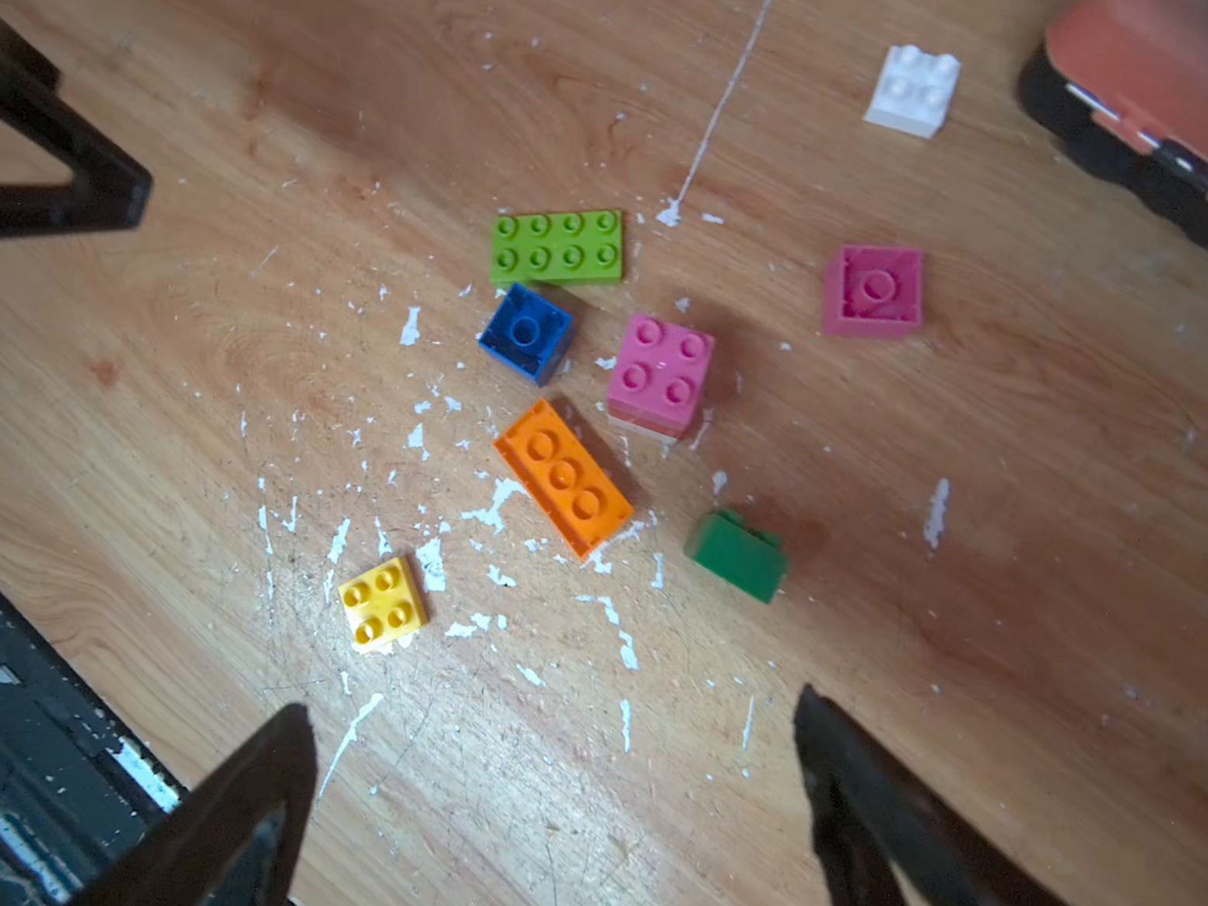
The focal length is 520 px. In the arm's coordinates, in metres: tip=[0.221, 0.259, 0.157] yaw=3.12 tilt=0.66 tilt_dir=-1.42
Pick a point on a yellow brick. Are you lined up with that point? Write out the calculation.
Yellow brick: pixel (382, 602)
Spot straight below the gripper: (603, 614)
Error right in the picture ~ -0.100 m
Error up in the picture ~ 0.004 m
Picture right, in the arm's axes = (cos(yaw), sin(yaw)) = (cos(3.12), sin(3.12)) = (-1.000, 0.022)
Picture up, in the arm's axes = (-sin(yaw), cos(yaw)) = (-0.022, -1.000)
Move = error right * picture right + error up * picture up = -0.100 * (-1.000, 0.022) + 0.004 * (-0.022, -1.000) = (0.100, -0.006) m
Goal = tip + move = (0.221, 0.259) + (0.100, -0.006) = (0.321, 0.253) m
Distance to move = sqrt(0.100**2 + (-0.006)**2) = 0.100 m
Lined up (within 0.02 m)? 0.100 >= 0.02, so no
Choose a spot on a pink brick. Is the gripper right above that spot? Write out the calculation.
Pink brick: pixel (658, 378)
Spot straight below the gripper: (603, 614)
Error right in the picture ~ 0.024 m
Error up in the picture ~ 0.086 m
Picture right, in the arm's axes = (cos(yaw), sin(yaw)) = (cos(3.12), sin(3.12)) = (-1.000, 0.022)
Picture up, in the arm's axes = (-sin(yaw), cos(yaw)) = (-0.022, -1.000)
Move = error right * picture right + error up * picture up = 0.024 * (-1.000, 0.022) + 0.086 * (-0.022, -1.000) = (-0.026, -0.085) m
Goal = tip + move = (0.221, 0.259) + (-0.026, -0.085) = (0.195, 0.174) m
Distance to move = sqrt((-0.026)**2 + (-0.085)**2) = 0.089 m
Lined up (within 0.02 m)? 0.089 >= 0.02, so no
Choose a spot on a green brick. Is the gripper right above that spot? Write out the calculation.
Green brick: pixel (549, 249)
Spot straight below the gripper: (603, 614)
Error right in the picture ~ -0.023 m
Error up in the picture ~ 0.161 m
Picture right, in the arm's axes = (cos(yaw), sin(yaw)) = (cos(3.12), sin(3.12)) = (-1.000, 0.022)
Picture up, in the arm's axes = (-sin(yaw), cos(yaw)) = (-0.022, -1.000)
Move = error right * picture right + error up * picture up = -0.023 * (-1.000, 0.022) + 0.161 * (-0.022, -1.000) = (0.019, -0.162) m
Goal = tip + move = (0.221, 0.259) + (0.019, -0.162) = (0.240, 0.097) m
Distance to move = sqrt(0.019**2 + (-0.162)**2) = 0.163 m
Lined up (within 0.02 m)? 0.163 >= 0.02, so no
